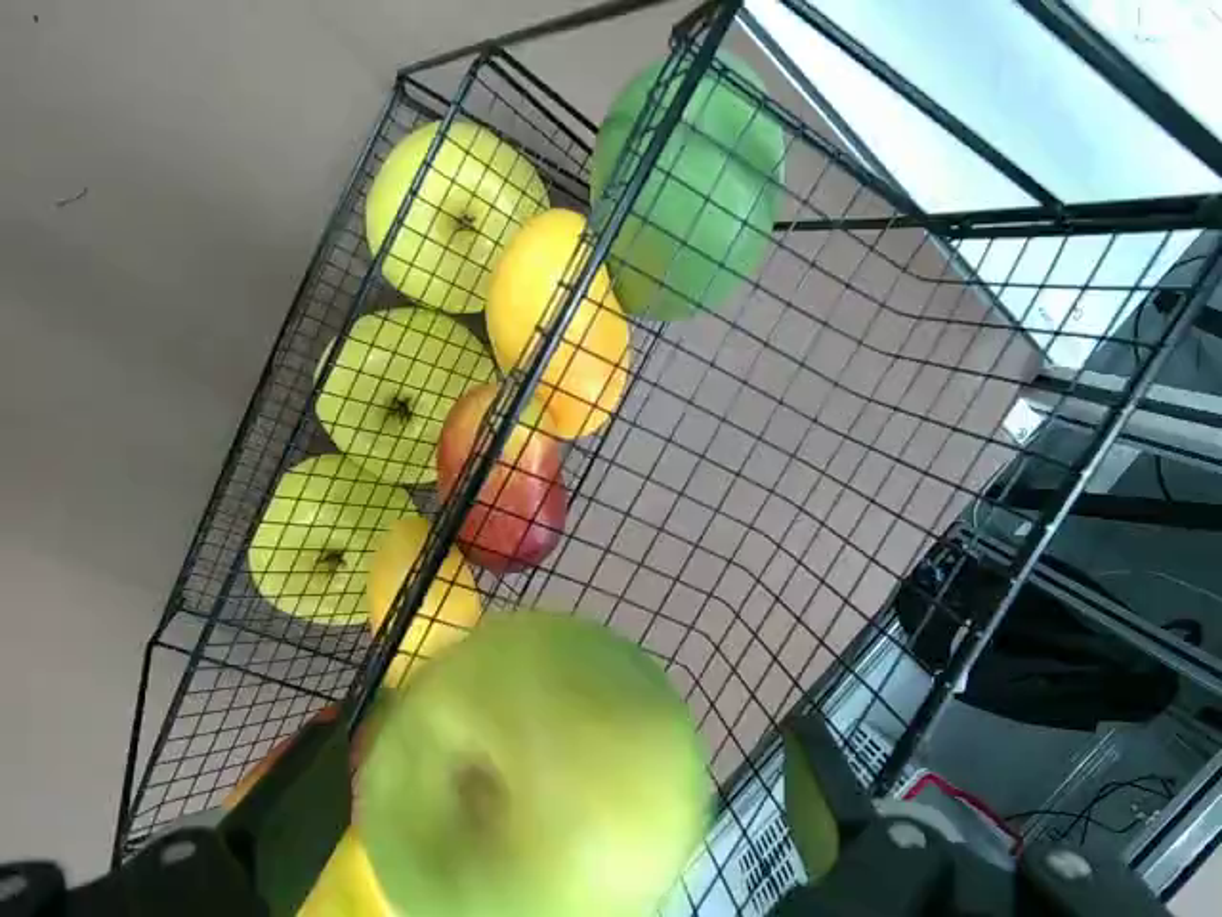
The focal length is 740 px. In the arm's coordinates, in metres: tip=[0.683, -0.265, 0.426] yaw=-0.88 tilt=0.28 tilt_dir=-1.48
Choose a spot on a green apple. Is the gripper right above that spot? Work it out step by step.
Green apple: at (535, 772)
Spot straight below the gripper: (573, 720)
Gap right in the image ~ -0.010 m
Gap up in the image ~ -0.002 m
Image right, in the arm's axes = (cos(yaw), sin(yaw)) = (cos(-0.88), sin(-0.88)) = (0.637, -0.771)
Image up, in the arm's axes = (-sin(yaw), cos(yaw)) = (0.771, 0.637)
Move = gap right * image right + gap up * image up = -0.010 * (0.637, -0.771) + (-0.002) * (0.771, 0.637) = (-0.008, 0.006) m
Goal = tip + move = (0.683, -0.265) + (-0.008, 0.006) = (0.675, -0.259) m
Length of the move = sqrt((-0.008)**2 + 0.006**2) = 0.010 m
Lined up (within 0.02 m)? 0.010 < 0.02, so yes
